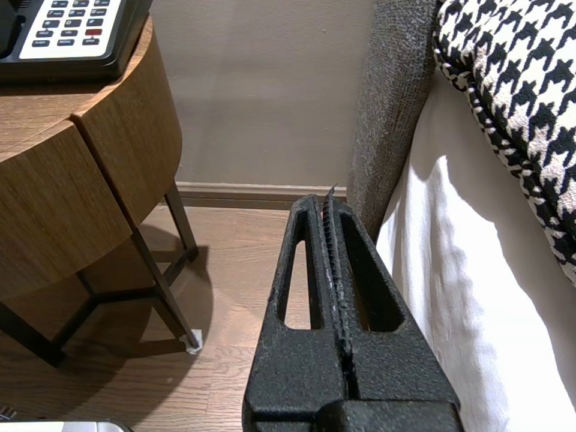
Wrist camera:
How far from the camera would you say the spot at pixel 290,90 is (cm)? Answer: That's 72.6 centimeters.
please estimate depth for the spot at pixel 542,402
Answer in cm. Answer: I'd say 20.9 centimeters.
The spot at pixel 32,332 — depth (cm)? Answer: Around 71.1 centimeters.
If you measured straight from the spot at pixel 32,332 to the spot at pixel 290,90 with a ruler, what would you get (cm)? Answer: About 66.7 centimeters.
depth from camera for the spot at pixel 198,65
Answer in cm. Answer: Roughly 73.9 centimeters from the viewpoint.
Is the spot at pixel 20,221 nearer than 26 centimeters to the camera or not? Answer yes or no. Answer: No
